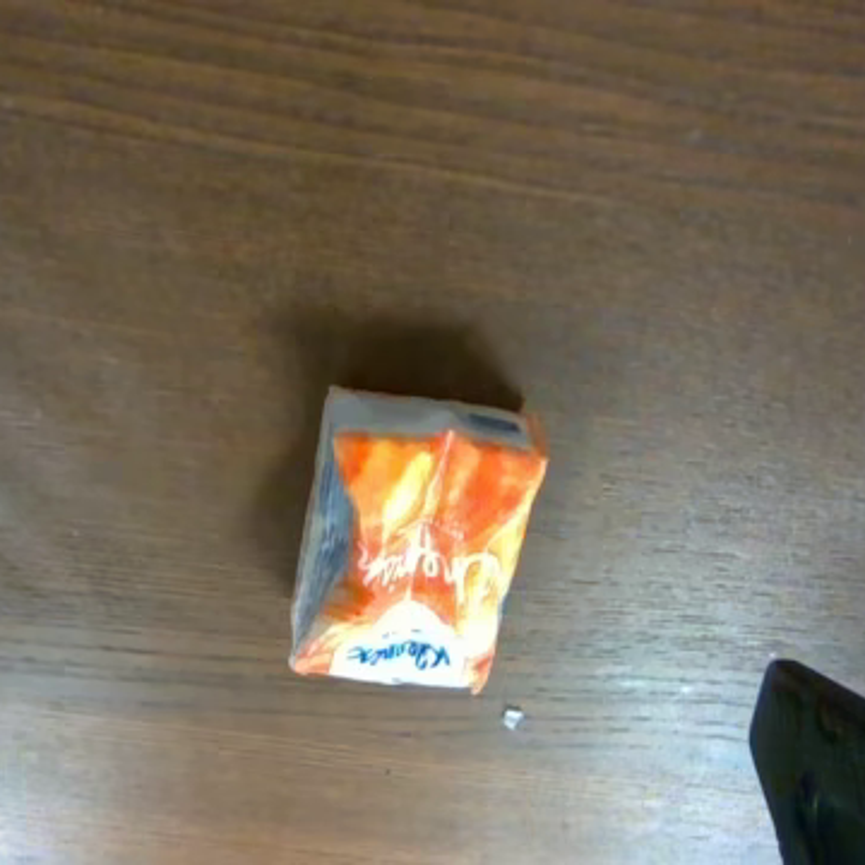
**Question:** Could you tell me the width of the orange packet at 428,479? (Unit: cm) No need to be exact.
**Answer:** around 5 centimeters

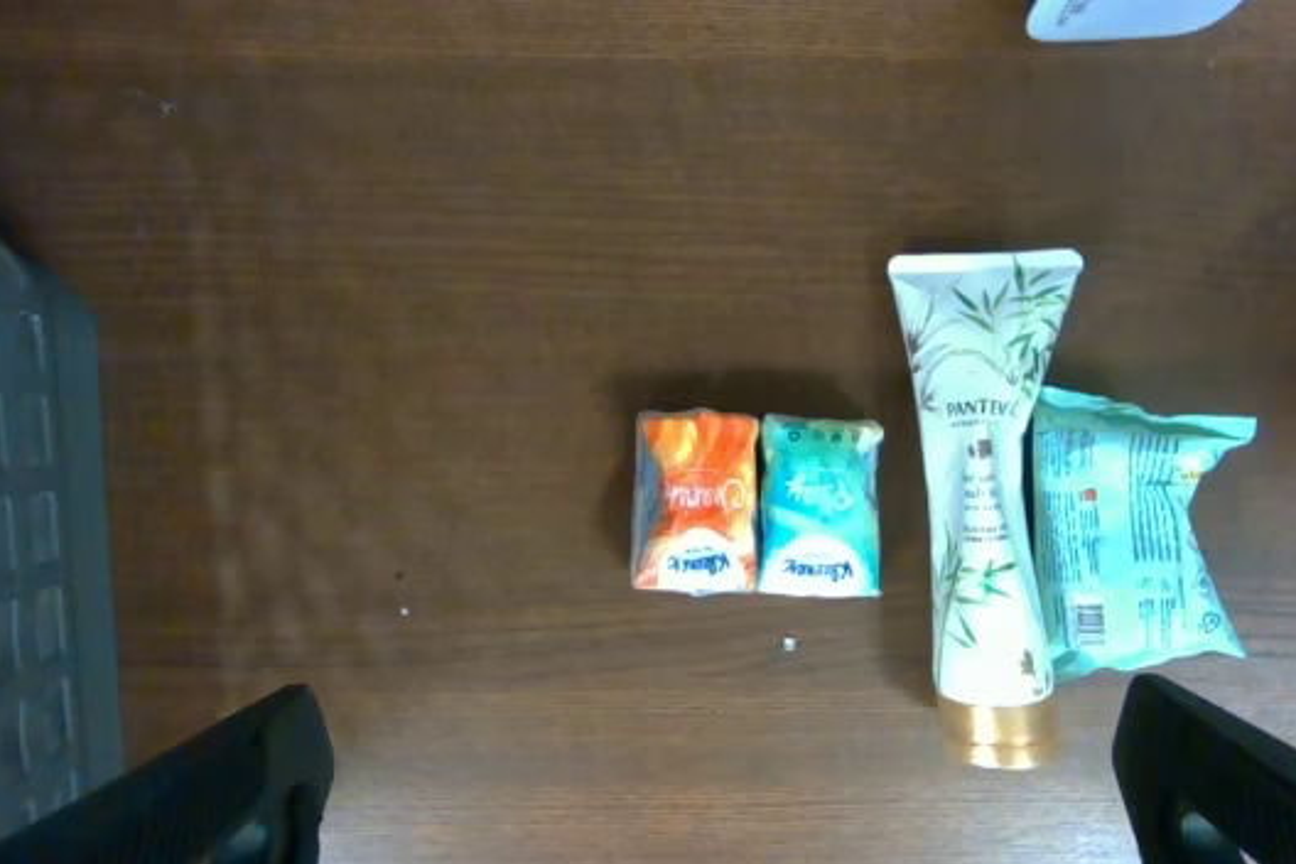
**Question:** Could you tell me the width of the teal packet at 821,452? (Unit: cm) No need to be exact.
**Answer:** around 5 centimeters

